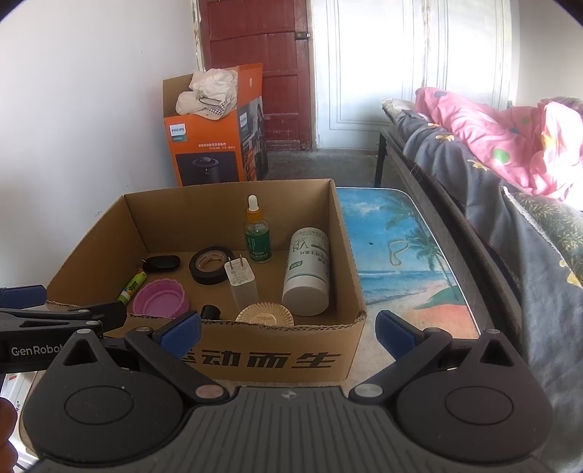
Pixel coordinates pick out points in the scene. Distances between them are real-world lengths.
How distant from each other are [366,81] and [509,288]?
5.934ft

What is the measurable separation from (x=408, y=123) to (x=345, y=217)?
1.883ft

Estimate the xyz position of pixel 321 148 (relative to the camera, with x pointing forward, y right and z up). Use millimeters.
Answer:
(1982, 241, 751)

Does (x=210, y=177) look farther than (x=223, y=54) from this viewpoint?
No

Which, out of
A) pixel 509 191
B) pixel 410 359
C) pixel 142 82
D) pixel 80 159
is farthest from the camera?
pixel 142 82

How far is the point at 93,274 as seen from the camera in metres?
0.27

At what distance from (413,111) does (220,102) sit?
0.84m

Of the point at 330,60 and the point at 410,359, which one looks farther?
the point at 330,60

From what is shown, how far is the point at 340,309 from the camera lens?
0.859ft

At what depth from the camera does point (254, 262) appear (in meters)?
0.38

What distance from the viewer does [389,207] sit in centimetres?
48.7

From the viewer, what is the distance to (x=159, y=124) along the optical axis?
49.66 inches

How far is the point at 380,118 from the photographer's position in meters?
1.76

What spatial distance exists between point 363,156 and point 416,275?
1.74 metres

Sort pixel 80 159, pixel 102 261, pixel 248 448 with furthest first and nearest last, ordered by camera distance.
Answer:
pixel 80 159 > pixel 102 261 > pixel 248 448

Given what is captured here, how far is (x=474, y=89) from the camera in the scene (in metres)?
1.43

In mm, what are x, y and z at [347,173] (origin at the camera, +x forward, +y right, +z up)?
(1654, 366, 464)

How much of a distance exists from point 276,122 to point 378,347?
6.329 ft

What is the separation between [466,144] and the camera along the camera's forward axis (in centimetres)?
61.2

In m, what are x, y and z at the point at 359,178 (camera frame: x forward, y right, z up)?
(1.599, 0.426, 0.419)

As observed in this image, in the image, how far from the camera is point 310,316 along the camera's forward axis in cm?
29.8

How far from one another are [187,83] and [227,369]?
4.915 ft

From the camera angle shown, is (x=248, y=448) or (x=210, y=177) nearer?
(x=248, y=448)
